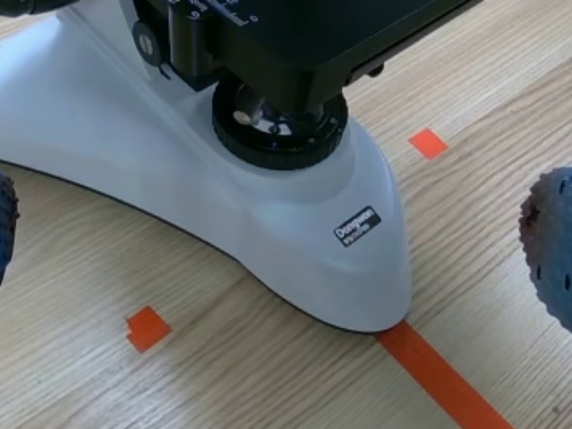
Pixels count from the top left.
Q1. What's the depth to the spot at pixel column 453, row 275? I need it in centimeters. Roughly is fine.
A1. 36 centimeters

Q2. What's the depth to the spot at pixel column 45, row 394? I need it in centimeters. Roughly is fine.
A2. 29 centimeters

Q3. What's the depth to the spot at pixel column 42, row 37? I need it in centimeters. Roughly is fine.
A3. 36 centimeters

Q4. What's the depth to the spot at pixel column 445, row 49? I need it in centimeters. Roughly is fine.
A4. 47 centimeters

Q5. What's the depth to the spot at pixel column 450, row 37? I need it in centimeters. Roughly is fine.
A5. 48 centimeters

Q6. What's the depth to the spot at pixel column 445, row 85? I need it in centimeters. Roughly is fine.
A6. 45 centimeters

